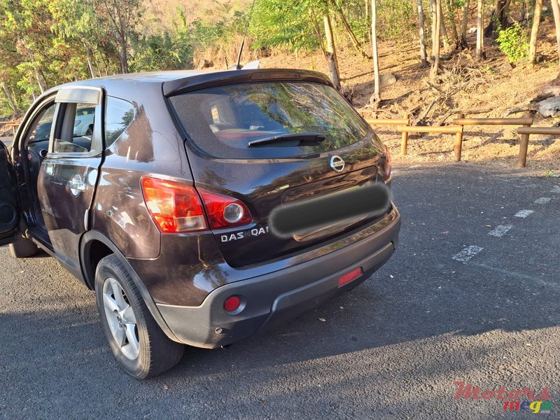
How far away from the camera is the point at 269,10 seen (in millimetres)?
14531

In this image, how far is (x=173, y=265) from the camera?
2.24m

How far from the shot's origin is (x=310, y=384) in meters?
2.57

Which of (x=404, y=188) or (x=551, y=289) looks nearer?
(x=551, y=289)

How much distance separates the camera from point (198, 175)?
7.16 ft

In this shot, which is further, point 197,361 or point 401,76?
point 401,76

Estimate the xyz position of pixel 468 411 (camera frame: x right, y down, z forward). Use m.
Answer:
(1.02, 1.09, 2.28)

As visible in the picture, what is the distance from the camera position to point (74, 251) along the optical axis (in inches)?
120

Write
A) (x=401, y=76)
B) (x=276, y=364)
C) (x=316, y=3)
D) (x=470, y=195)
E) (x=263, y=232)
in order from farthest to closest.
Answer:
1. (x=401, y=76)
2. (x=316, y=3)
3. (x=470, y=195)
4. (x=276, y=364)
5. (x=263, y=232)

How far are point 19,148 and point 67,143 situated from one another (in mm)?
1063

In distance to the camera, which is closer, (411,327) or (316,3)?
(411,327)

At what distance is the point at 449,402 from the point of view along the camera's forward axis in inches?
92.6

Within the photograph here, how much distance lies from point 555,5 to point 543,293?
33.4ft

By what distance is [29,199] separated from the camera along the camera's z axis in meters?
3.89

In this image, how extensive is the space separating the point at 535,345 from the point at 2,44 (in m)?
31.4

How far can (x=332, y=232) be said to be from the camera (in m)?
2.65

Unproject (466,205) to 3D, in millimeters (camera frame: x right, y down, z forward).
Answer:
(2444, -60, 5527)

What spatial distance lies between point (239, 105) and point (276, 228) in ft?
2.64

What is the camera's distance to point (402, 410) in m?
2.32

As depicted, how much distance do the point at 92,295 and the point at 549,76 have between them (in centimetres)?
1482

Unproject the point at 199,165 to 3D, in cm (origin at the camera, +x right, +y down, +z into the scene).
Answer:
(-42, -23, 220)

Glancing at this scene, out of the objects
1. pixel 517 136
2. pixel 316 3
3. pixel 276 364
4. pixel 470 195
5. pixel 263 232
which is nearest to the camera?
pixel 263 232

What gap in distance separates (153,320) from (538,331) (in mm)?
2579
